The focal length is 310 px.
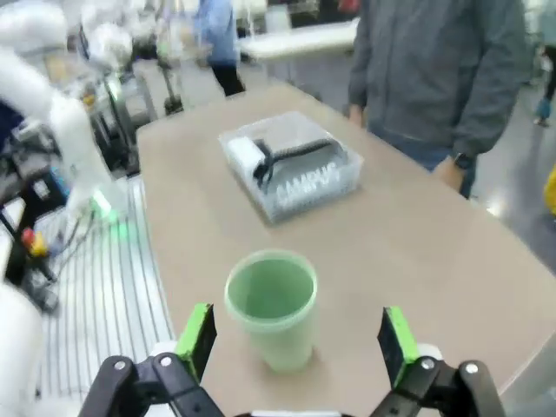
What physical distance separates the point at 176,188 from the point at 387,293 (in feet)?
1.712

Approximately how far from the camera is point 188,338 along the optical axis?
12.0 centimetres

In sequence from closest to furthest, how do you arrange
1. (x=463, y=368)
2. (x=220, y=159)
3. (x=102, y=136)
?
(x=463, y=368) < (x=220, y=159) < (x=102, y=136)

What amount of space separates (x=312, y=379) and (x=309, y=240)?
0.802ft

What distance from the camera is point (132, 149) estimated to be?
7.496 ft

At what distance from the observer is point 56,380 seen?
1.645 feet

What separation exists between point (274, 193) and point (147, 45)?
705mm

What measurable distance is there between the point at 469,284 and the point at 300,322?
323 mm

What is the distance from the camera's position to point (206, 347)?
5.20 inches

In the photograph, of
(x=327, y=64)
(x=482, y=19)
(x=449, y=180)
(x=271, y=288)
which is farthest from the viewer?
(x=327, y=64)

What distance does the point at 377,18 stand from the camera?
2.169 ft

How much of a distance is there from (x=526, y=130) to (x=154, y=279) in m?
3.331

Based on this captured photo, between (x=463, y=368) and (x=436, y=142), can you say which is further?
(x=436, y=142)

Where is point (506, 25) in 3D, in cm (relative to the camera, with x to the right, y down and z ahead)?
(44.0, -36.7, 41.1)

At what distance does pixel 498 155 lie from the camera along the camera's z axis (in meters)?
2.096

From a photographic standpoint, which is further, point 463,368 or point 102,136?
point 102,136

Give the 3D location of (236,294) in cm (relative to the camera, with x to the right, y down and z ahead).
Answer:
(-4.3, 8.0, 31.3)

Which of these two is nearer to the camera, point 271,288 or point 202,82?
point 271,288

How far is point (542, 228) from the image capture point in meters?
1.524

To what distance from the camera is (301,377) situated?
368mm

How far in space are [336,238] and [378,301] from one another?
142mm

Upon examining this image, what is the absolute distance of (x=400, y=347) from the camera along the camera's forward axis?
112 millimetres

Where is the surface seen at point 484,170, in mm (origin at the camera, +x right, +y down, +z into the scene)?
(1539, -337, 2001)
